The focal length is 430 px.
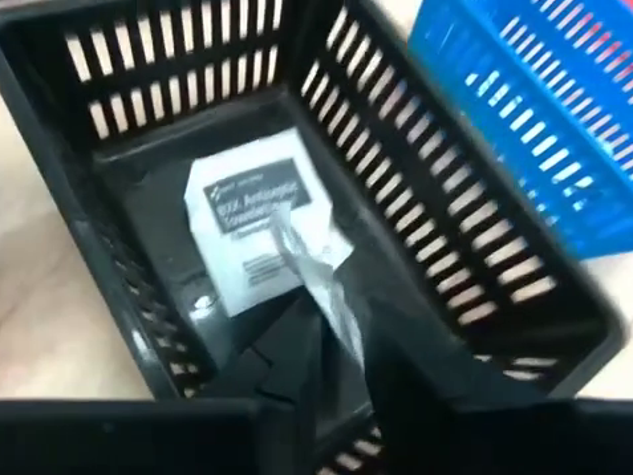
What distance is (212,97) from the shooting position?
0.180 meters

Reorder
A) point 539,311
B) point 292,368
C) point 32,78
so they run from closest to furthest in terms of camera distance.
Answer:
point 292,368
point 32,78
point 539,311

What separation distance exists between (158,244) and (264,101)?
3.21 inches

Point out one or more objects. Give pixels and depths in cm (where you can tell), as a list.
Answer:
- black tray (447, 251): 16.3 cm
- thin white packet (341, 324)

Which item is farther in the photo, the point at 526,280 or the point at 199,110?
the point at 199,110

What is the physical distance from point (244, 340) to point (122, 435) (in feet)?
0.387

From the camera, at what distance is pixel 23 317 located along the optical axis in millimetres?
135

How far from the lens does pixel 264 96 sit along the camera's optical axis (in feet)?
0.637

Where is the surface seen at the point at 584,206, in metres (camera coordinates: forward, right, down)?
(0.182, 0.112, -0.013)

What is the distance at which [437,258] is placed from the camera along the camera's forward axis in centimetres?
16.7

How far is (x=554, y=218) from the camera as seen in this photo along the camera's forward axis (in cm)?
19.7

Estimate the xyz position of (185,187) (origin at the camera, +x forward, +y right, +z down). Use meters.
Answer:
(0.165, -0.051, -0.019)

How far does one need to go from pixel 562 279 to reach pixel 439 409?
0.294 feet

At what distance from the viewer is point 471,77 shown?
7.91 inches

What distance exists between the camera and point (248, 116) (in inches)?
7.37

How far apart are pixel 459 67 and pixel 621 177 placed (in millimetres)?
85

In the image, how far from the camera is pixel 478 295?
16.1 centimetres

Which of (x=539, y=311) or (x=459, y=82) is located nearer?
(x=539, y=311)
